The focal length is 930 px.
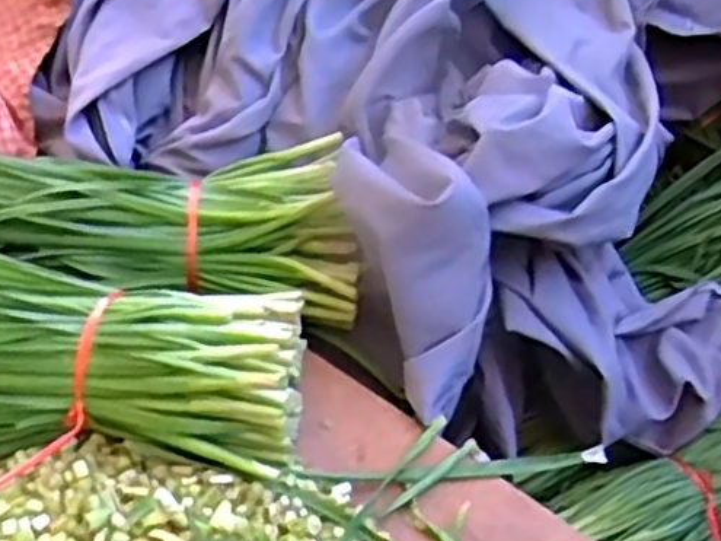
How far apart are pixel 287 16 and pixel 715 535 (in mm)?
470

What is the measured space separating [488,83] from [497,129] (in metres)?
0.11

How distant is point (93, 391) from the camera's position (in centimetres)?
49.4

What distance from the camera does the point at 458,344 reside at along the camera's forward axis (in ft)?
1.81

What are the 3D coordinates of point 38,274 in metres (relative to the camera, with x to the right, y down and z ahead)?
(-0.180, 0.003, 0.524)

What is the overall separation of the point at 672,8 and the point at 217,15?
1.238 ft

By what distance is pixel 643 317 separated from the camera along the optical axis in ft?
2.27

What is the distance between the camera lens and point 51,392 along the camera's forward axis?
19.46 inches

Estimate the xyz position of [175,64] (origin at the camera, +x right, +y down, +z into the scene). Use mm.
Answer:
(-131, -146, 670)

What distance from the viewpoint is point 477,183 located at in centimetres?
53.8

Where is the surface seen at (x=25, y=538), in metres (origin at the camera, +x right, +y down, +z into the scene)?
(-0.174, 0.140, 0.486)

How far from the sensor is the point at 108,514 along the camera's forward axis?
486mm

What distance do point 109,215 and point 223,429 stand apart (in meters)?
0.17

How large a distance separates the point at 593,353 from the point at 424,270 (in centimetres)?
15.4

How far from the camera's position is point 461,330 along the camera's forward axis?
21.61 inches

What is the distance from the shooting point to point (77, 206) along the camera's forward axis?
0.59 meters

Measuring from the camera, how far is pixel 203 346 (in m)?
0.48
